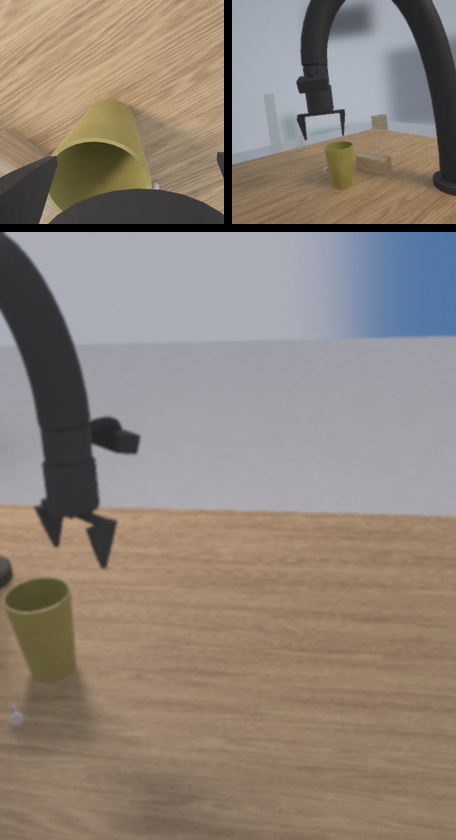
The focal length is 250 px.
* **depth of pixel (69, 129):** 288 millimetres
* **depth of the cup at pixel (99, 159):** 261 millimetres
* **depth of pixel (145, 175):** 187 millimetres
